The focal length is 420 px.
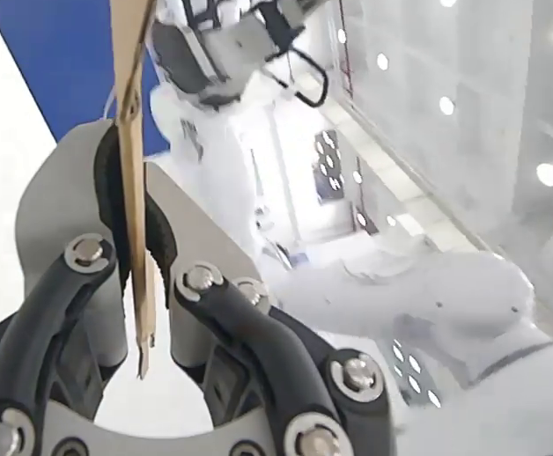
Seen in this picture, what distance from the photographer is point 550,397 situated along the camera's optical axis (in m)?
0.41

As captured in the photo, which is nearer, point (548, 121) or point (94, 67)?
point (94, 67)

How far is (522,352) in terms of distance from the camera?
50.6 centimetres

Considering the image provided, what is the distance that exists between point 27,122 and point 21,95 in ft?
0.13

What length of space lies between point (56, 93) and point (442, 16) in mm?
8842

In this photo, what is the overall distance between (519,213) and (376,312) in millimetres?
9897

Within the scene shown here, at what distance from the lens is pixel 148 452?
0.235 ft

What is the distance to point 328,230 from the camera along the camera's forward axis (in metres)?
10.68

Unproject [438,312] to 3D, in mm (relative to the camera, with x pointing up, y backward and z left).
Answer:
(-95, -562, -180)

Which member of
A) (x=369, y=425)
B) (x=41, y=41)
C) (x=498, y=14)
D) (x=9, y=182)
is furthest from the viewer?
(x=498, y=14)

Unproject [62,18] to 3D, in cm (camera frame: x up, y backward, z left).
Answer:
(51.4, -89.2, 50.8)

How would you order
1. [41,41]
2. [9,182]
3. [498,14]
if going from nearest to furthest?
[9,182], [41,41], [498,14]

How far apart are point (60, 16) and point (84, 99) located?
234 millimetres

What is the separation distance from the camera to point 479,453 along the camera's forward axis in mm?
403

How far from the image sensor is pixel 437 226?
33.534 ft

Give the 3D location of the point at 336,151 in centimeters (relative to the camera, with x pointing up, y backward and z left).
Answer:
(172.4, -1008.4, -134.4)

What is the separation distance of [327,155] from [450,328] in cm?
969.3

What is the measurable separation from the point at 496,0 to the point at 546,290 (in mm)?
5204

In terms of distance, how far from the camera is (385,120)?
10575 mm

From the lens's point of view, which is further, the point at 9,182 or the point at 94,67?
the point at 94,67

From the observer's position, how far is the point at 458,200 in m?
10.06

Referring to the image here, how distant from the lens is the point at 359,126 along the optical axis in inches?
415.90

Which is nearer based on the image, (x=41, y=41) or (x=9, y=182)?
(x=9, y=182)
